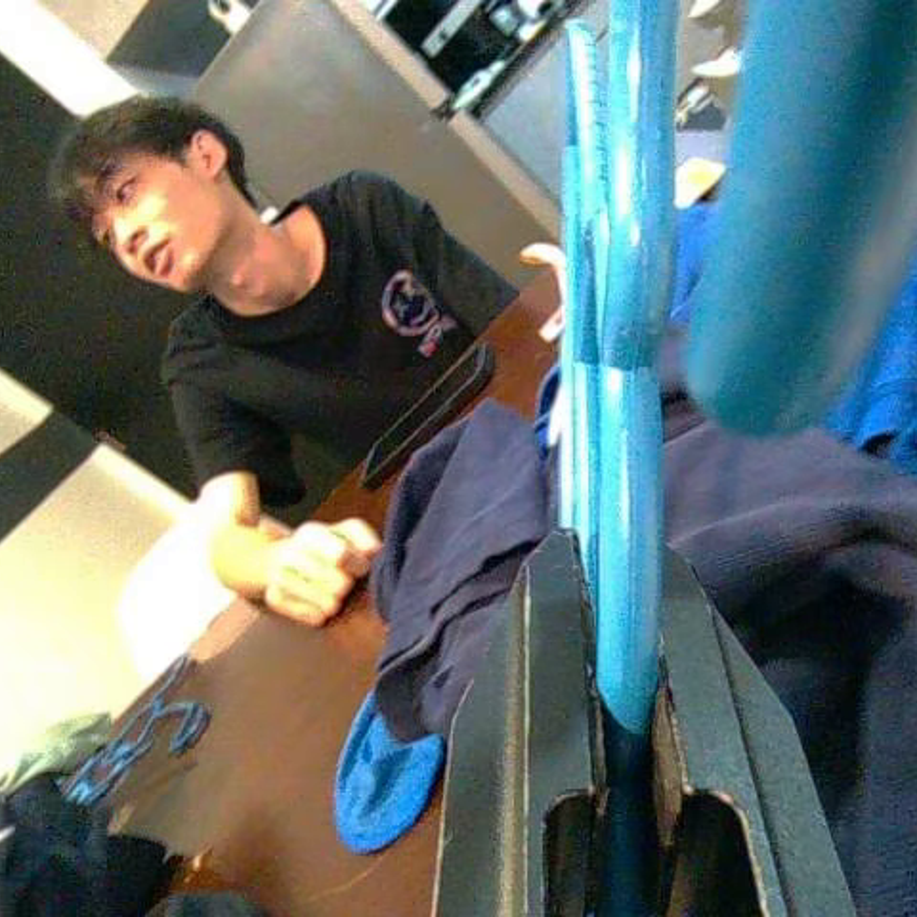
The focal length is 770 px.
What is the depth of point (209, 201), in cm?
82.3
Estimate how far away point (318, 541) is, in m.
0.608
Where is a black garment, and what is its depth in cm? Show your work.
Position in the image: (329, 367)
Endpoints: (193, 463), (437, 220)
Size in pixels = √((437 - 193)² + (463 - 220)²) = 344 px
Actual size ≈ 40.4 cm
Distance = focal length × actual size / size in pixels = 770 × 40.4 / 344 = 90.4 cm
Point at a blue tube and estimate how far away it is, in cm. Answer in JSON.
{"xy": [854, 85], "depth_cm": 5.6}
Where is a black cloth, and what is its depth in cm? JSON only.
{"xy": [885, 600], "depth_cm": 15.6}
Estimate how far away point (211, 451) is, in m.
0.903
